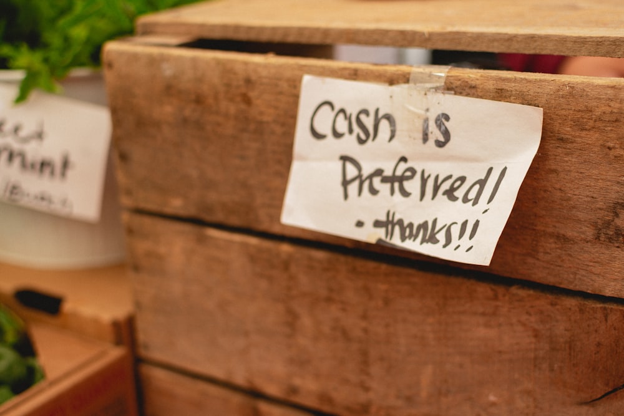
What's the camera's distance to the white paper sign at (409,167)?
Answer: ~46.8 centimetres
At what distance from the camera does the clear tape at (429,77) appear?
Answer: ~45.8 centimetres
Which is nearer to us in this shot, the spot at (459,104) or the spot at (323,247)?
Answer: the spot at (459,104)
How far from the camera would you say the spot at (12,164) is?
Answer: ~64.8 centimetres
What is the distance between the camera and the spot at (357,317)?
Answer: ~52.4 centimetres
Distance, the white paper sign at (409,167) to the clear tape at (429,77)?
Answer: ~4.9 centimetres
